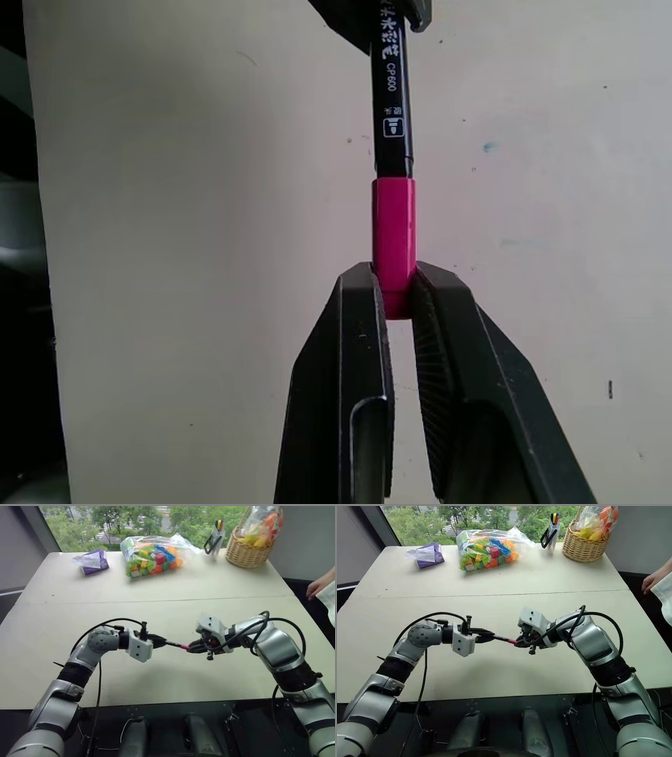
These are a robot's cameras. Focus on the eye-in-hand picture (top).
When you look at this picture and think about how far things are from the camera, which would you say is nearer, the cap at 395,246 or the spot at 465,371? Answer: spot at 465,371
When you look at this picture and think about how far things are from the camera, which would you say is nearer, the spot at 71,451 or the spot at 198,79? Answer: spot at 71,451
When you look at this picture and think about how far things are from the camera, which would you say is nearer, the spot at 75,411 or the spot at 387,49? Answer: spot at 387,49
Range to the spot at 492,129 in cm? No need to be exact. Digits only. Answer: 16
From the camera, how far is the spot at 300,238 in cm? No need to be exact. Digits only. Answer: 16
